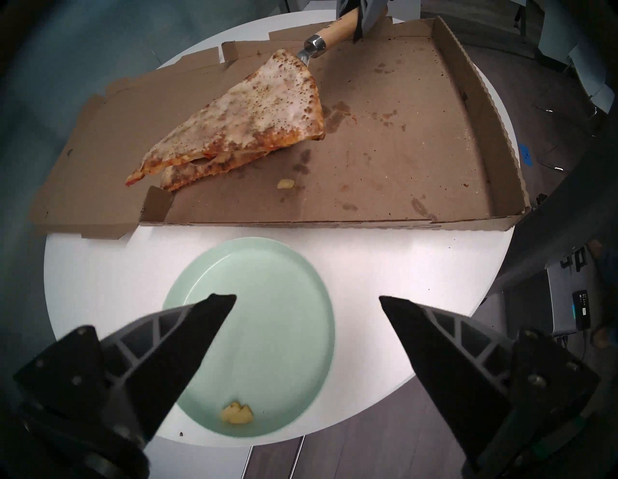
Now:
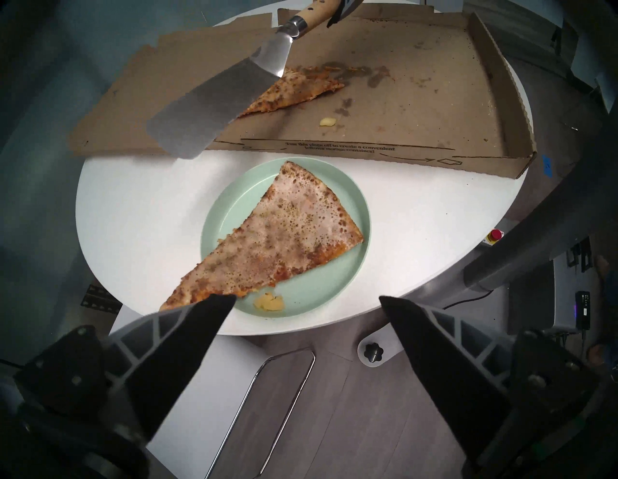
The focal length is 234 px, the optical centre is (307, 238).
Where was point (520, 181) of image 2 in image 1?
[509, 232]
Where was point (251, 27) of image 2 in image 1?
[199, 66]
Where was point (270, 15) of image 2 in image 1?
[216, 49]
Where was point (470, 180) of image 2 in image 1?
[452, 241]
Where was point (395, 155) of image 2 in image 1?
[364, 224]
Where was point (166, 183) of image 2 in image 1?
[122, 269]
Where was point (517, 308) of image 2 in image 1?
[515, 313]
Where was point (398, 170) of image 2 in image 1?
[369, 238]
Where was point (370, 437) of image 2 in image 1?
[384, 461]
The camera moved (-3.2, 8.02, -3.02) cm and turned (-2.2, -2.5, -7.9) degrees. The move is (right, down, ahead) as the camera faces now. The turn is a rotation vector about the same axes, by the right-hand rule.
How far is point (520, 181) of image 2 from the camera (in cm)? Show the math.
In image 1: (509, 232)
Lens distortion: too large to triangulate
Estimated depth ≈ 23.1 cm
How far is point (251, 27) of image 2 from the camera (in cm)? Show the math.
In image 1: (199, 66)
Lens distortion: too large to triangulate
Estimated depth ≈ 51.0 cm
